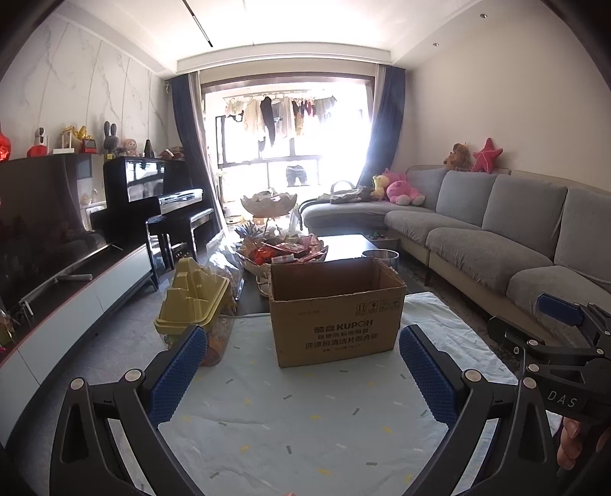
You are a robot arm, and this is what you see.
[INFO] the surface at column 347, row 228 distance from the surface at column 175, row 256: 1.78 m.
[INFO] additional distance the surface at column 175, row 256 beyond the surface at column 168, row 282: 0.47 m.
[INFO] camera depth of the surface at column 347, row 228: 2.05 m.
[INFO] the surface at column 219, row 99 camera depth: 2.76 m.
